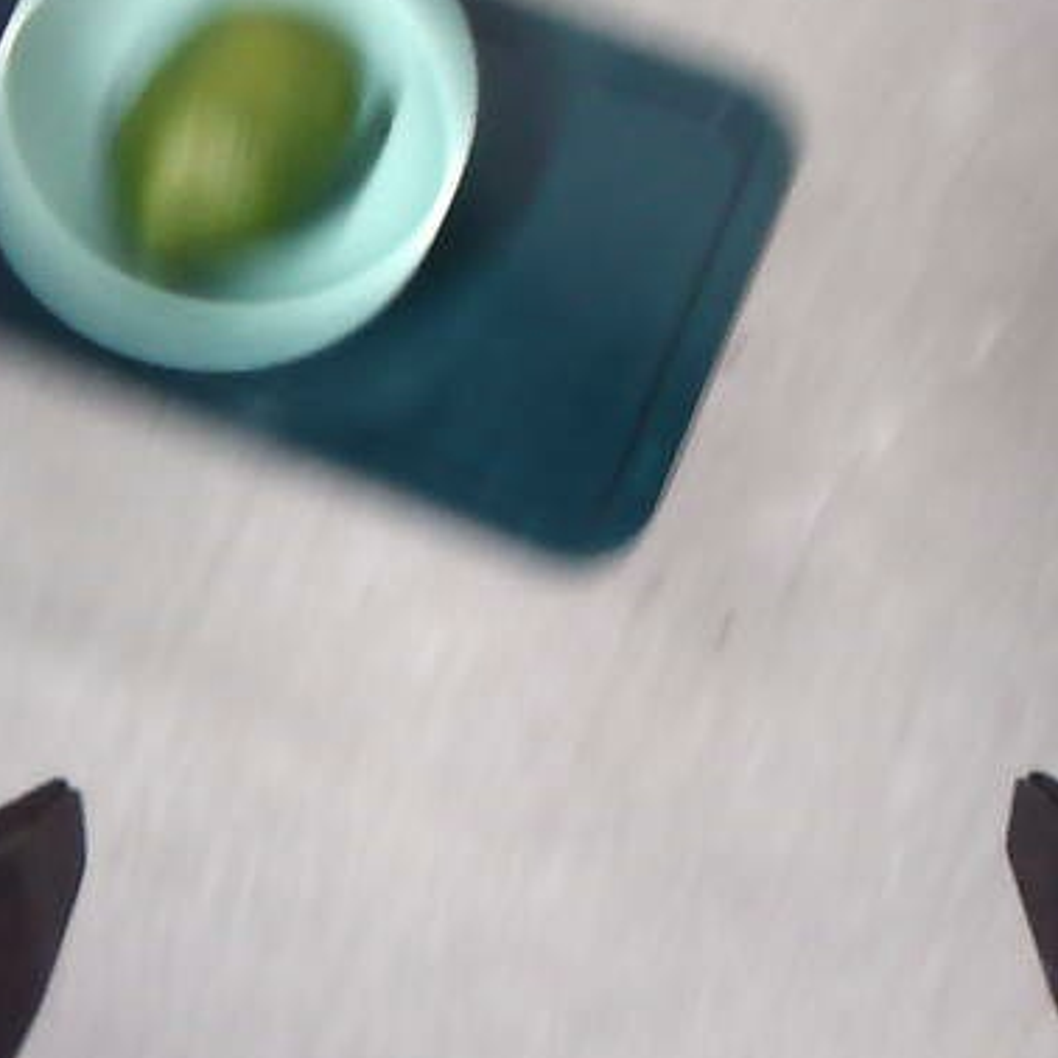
the avocado aperture needed (inches) = 2.2
real distance the avocado at (230, 141) to the bowl at (51, 225) (inches) = 2.0
the avocado major axis length (inches) = 3.2
